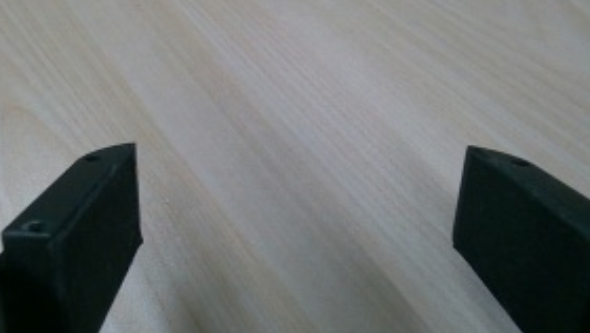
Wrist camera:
- What is the distance between the camera and the point at (x=95, y=1) (cm)? Answer in JSON.
- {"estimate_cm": 16.6}
- What's farther from the viewpoint: the point at (x=510, y=205) or the point at (x=234, y=180)? Answer in JSON.
- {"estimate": "point at (x=234, y=180)"}
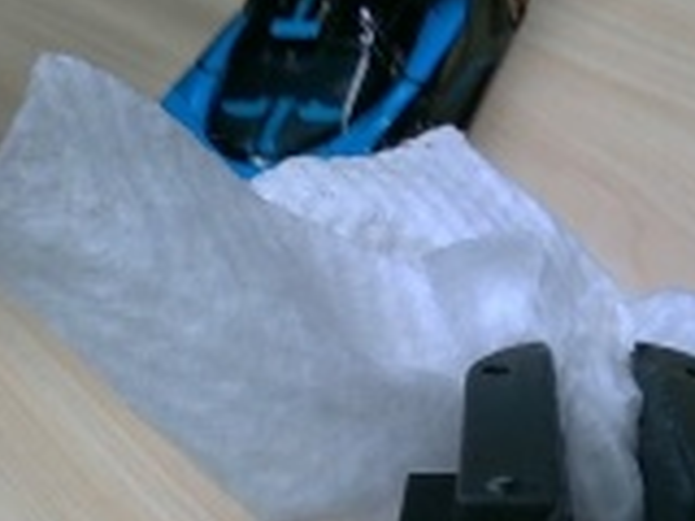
- What is the distance between the camera and the point at (x=358, y=80) (cm)? Answer in JSON.
- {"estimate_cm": 21.3}
- What's farther from the viewpoint: the point at (x=306, y=23) or the point at (x=67, y=6)? Answer in JSON.
- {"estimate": "point at (x=67, y=6)"}
